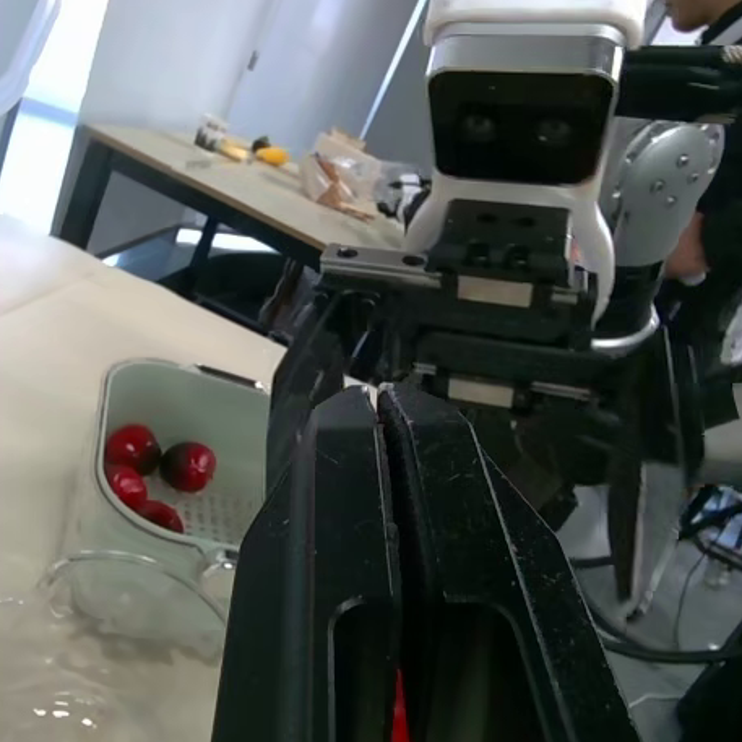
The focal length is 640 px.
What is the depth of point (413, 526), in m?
0.06
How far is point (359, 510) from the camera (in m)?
0.06
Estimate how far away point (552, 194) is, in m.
0.16
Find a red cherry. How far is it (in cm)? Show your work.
Position in the image: (187, 466)
Endpoints: (161, 467), (215, 467)
Apparent span = 215 - 161 = 54 px
Actual span ≈ 3.1 cm
Depth = focal length * actual span / apparent span = 640 * 3.1 / 54 = 36.7 cm
